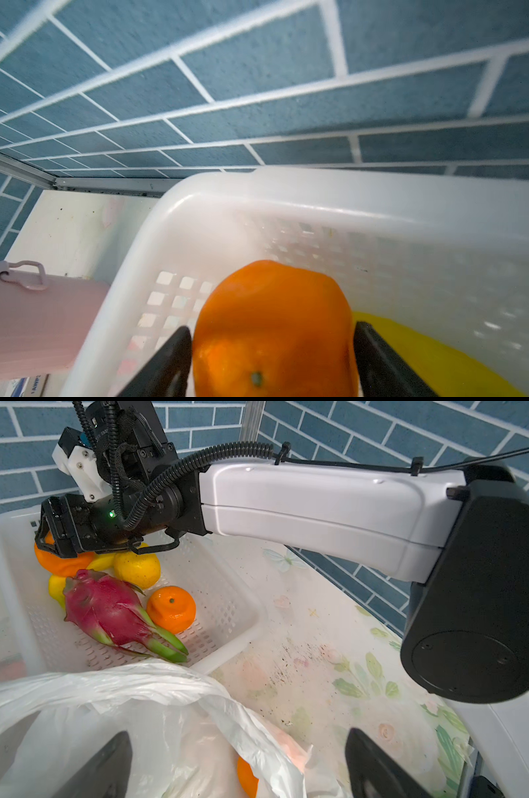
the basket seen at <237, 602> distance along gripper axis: 27 cm.
